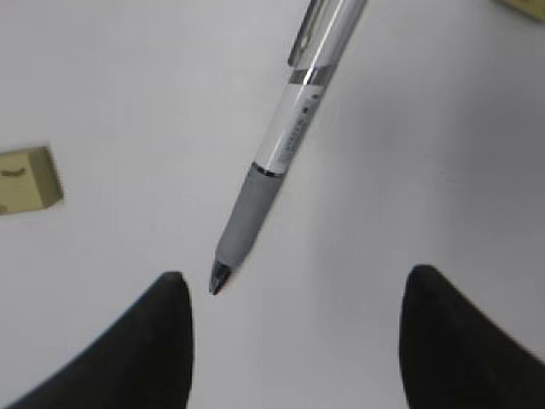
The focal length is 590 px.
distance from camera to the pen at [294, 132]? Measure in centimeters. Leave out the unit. 20
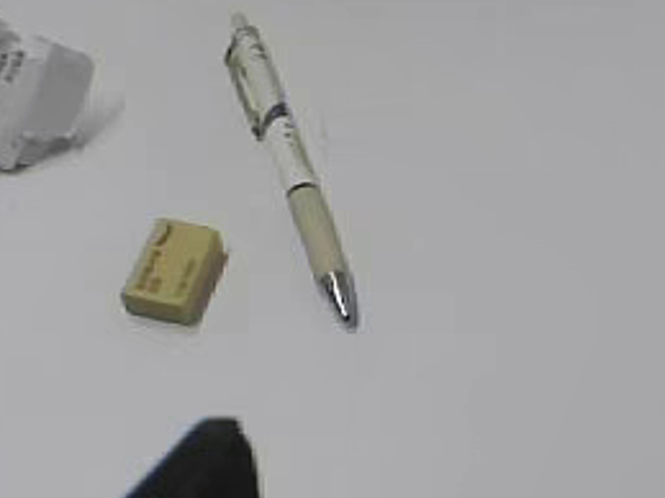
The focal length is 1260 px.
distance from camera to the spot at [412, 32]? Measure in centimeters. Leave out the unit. 49
